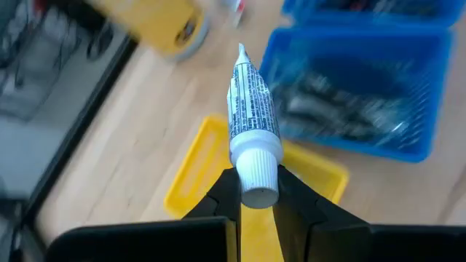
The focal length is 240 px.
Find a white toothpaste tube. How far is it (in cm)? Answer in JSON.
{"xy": [256, 149], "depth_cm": 9.6}
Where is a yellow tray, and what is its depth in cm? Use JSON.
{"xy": [324, 175], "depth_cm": 20.7}
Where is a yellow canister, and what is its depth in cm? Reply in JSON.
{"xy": [167, 22], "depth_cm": 31.3}
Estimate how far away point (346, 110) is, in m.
0.19
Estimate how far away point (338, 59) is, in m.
0.25
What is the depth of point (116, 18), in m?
0.29
